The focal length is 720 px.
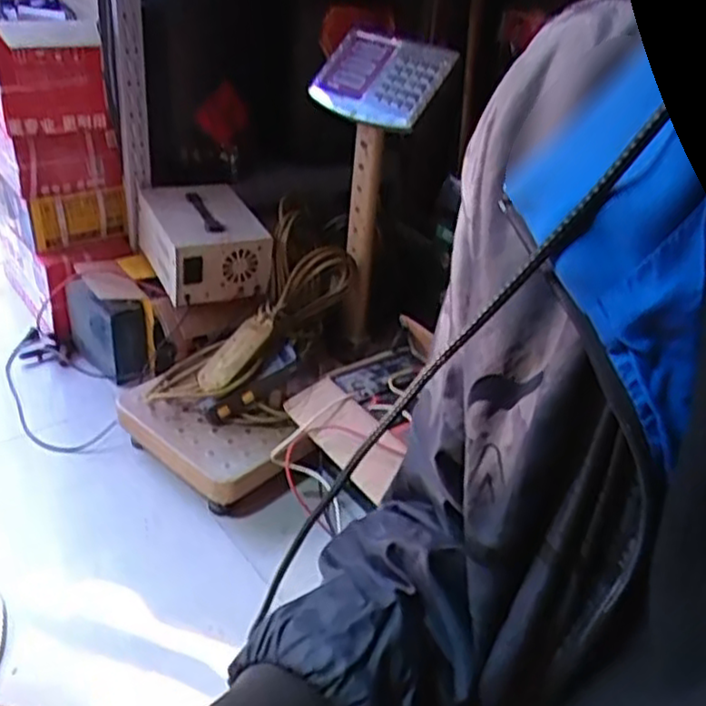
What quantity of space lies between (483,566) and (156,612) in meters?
0.88

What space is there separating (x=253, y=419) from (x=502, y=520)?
1.02m

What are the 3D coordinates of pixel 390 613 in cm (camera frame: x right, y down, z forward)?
(1.6, 11.0, 30.5)

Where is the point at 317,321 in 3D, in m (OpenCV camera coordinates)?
(-0.069, -0.060, 1.390)

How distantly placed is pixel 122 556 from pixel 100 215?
75.4cm

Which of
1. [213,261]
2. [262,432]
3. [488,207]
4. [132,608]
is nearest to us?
[488,207]

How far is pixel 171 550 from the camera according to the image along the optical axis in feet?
3.79

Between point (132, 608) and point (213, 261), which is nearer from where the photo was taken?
point (132, 608)

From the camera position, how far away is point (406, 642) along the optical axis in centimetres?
30.2

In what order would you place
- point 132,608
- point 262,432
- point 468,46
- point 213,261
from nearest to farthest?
point 132,608
point 262,432
point 213,261
point 468,46

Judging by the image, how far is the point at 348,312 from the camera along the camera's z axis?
1.44 m

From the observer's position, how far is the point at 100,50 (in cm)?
137.1

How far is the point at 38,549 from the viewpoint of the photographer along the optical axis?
1.13 metres

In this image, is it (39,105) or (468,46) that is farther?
(468,46)

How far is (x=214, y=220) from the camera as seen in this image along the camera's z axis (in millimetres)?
1413

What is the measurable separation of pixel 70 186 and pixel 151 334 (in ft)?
1.17

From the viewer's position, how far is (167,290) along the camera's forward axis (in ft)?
4.81

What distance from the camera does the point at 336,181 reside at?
5.065ft

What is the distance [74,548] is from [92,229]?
0.71 meters

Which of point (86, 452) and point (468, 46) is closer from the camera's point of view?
point (86, 452)

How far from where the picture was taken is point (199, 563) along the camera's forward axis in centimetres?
112.9

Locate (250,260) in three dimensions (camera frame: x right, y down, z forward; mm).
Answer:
(-199, -180, 1407)

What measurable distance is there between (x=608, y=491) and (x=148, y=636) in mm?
913
